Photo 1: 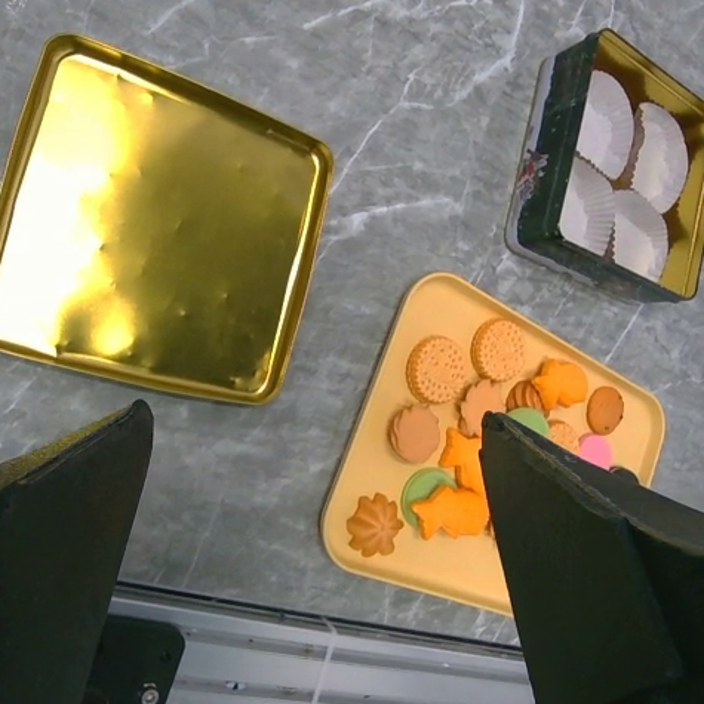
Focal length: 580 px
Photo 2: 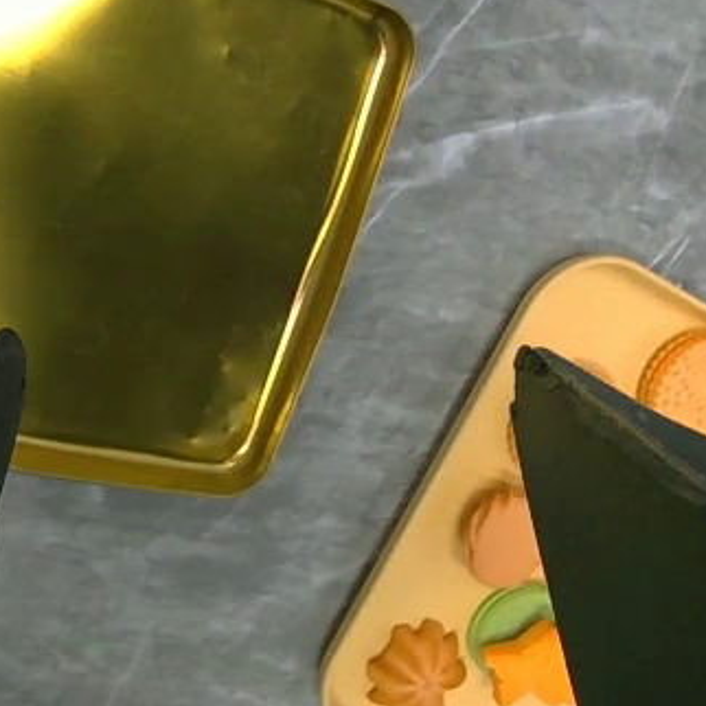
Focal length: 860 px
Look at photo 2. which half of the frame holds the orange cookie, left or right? right
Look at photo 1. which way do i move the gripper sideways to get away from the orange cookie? left
